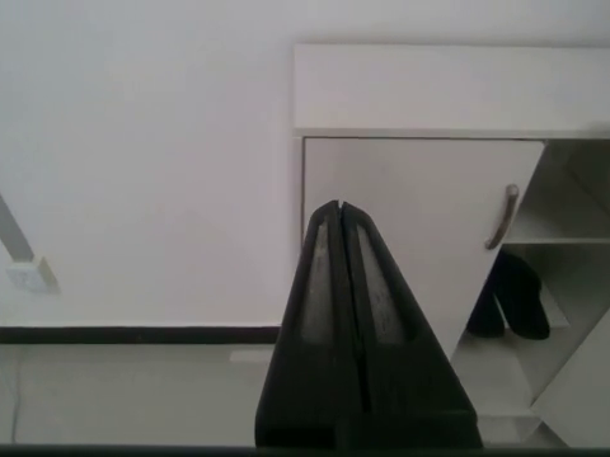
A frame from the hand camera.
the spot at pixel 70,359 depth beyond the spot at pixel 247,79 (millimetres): 380
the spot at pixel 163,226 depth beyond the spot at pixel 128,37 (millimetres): 217
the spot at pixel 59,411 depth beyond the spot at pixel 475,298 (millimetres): 377
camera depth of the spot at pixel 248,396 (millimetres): 952
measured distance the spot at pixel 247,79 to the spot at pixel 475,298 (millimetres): 451
